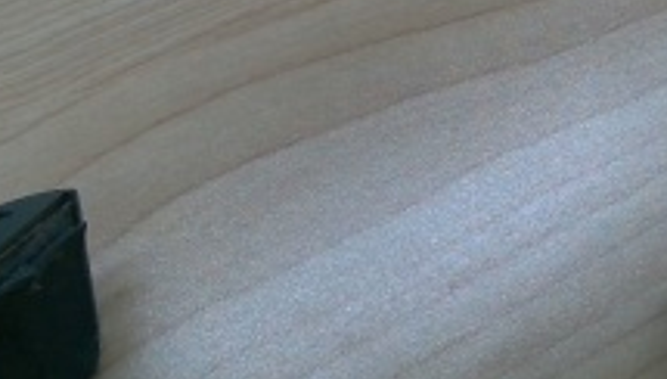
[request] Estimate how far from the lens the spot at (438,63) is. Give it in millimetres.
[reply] 133
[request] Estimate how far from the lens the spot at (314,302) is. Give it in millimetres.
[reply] 115
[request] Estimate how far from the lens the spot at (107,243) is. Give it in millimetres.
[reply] 121
